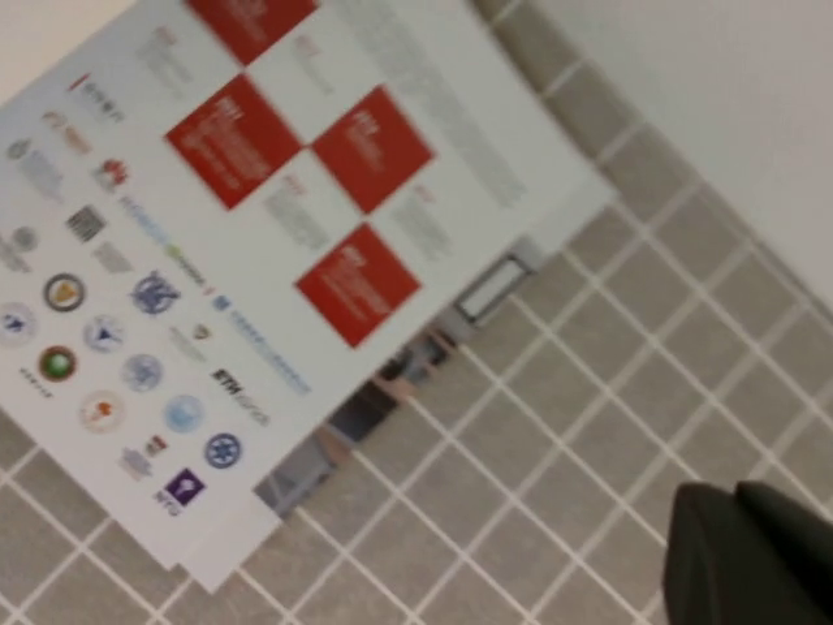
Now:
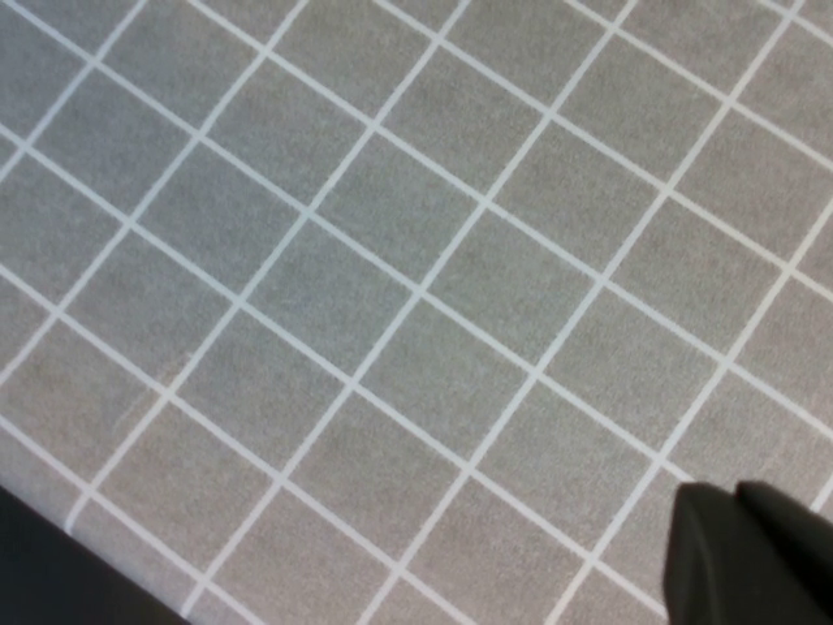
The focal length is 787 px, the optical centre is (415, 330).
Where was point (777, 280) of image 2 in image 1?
out of view
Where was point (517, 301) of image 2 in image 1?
out of view
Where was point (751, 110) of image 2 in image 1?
out of view
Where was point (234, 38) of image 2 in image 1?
out of view
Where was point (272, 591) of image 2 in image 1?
out of view
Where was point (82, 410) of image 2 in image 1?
out of view
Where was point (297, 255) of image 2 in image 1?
out of view
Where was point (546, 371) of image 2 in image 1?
out of view
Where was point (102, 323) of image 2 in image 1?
out of view
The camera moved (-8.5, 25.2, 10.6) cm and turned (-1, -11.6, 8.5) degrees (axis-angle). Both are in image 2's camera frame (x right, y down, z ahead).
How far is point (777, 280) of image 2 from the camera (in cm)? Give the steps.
In image 1: out of view, so can't triangulate
Depth: about 27.5 cm
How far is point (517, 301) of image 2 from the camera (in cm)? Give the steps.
In image 1: out of view, so can't triangulate
Depth: about 27.6 cm
